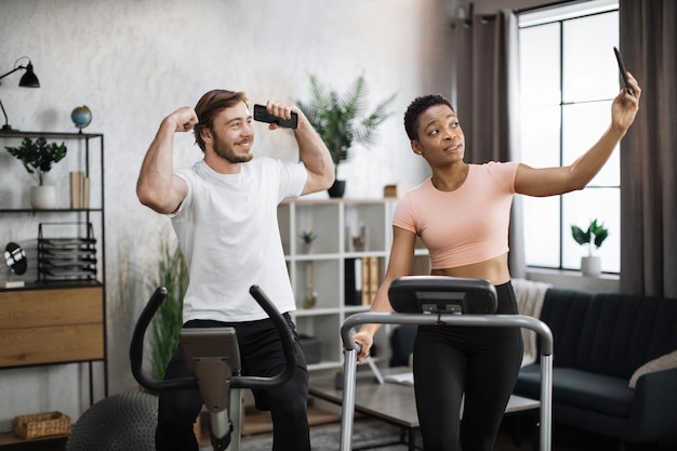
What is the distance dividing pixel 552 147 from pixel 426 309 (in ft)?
13.5

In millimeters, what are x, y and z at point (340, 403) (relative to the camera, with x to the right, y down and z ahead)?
(9, 937, 4758)

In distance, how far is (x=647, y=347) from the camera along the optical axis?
5.06 meters

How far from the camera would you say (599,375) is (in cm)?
520

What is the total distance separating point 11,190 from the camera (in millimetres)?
5211

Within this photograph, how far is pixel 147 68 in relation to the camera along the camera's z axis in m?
5.58

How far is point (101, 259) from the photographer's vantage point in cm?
546

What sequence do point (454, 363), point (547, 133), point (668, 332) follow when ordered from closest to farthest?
1. point (454, 363)
2. point (668, 332)
3. point (547, 133)

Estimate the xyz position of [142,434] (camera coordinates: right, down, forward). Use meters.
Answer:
(-0.82, 0.88, 3.80)

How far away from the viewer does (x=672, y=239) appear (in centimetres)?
512

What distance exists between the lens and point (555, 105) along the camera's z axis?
626cm

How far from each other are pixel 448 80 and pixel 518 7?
0.77 metres

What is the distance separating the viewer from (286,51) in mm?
6070

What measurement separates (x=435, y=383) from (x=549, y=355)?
0.37 meters

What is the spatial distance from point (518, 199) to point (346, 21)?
172cm

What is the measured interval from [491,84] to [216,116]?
11.9 feet

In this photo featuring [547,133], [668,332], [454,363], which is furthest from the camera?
[547,133]

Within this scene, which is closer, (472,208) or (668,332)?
(472,208)

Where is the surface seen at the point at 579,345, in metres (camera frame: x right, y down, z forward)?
(1.44, 0.72, 5.43)

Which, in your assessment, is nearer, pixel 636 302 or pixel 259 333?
pixel 259 333

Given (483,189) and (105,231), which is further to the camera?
(105,231)

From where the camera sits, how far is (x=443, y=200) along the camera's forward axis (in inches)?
115

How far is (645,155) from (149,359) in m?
3.23
